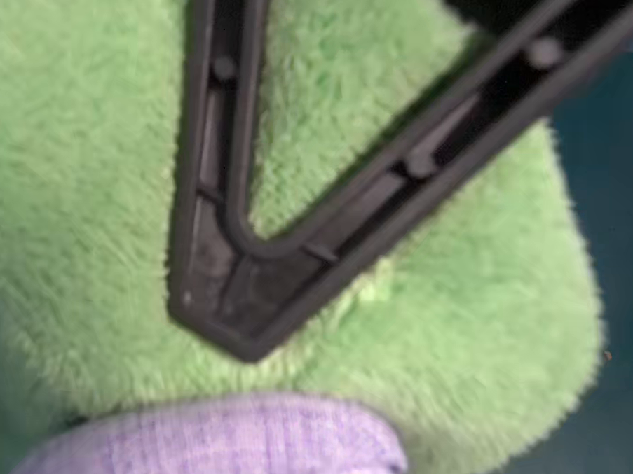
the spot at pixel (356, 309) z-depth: 2.8in
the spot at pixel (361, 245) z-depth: 2.5in
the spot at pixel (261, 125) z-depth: 2.5in
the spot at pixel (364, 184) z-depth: 2.5in
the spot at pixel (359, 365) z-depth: 2.8in
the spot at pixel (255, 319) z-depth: 2.6in
